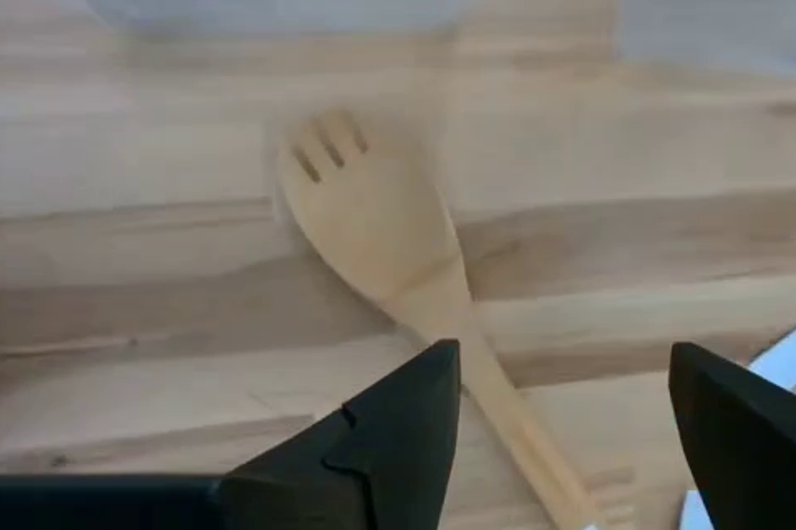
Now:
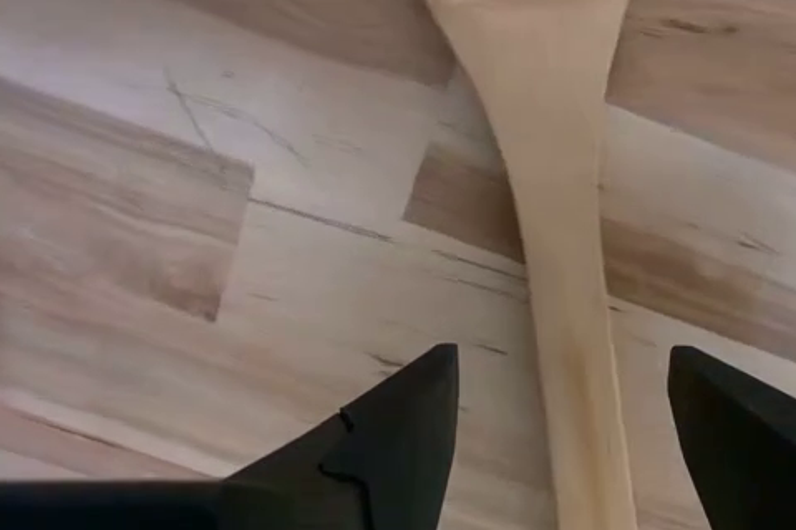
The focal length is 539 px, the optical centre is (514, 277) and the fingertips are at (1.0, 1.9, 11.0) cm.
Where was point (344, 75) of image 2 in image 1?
[340, 350]
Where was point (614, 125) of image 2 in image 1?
[482, 311]
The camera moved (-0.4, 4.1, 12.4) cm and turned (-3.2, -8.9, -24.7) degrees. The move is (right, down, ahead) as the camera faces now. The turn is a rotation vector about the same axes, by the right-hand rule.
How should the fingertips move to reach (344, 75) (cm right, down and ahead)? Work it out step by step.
Match in image 1: (340, 350)
Lens distortion: small
Without the rotation = (340, 350) rotated by (3.2, 8.9, 24.7) degrees = (419, 260)
Parallax in y = 260 - 75 = 185 px
Pixels from centre = 260 - 277 = -17 px
Depth = (focal length * move down - pixels from centre * move ahead) / parallax = (539 * 4.1 - (-17) * 12.4) / 185 = (2209.9 - (-210.8)) / 185 = 2420.7 / 185 = 13.1 cm
Right of the camera = (x - centre x) * depth / focal length = (344 - 514) * 13.1 / 539 = -4.1 cm
Down from the camera = (y - centre y) * depth / focal length = (75 - 277) * 13.1 / 539 = -4.9 cm
From the fingertips = (right, down, depth) - fingertips = (-4.1, -4.9, 13.1) - (1.0, 1.9, 11.0) = (-5.1, -6.8, 2.1) cm
Between the fingers? no
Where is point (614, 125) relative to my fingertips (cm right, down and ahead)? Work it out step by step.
Match in image 1: (482, 311)
Lens distortion: small
Without the rotation = (482, 311) rotated by (3.2, 8.9, 24.7) degrees = (558, 283)
Parallax in y = 283 - 125 = 158 px
Pixels from centre = 283 - 277 = 6 px
Depth = (focal length * move down - pixels from centre * move ahead) / parallax = (539 * 4.1 - 6 * 12.4) / 158 = (2209.9 - 74.4) / 158 = 2135.5 / 158 = 13.5 cm
Right of the camera = (x - centre x) * depth / focal length = (614 - 514) * 13.5 / 539 = 2.5 cm
Down from the camera = (y - centre y) * depth / focal length = (125 - 277) * 13.5 / 539 = -3.8 cm
From the fingertips = (right, down, depth) - fingertips = (2.5, -3.8, 13.5) - (1.0, 1.9, 11.0) = (1.5, -5.7, 2.5) cm
Between the fingers? no
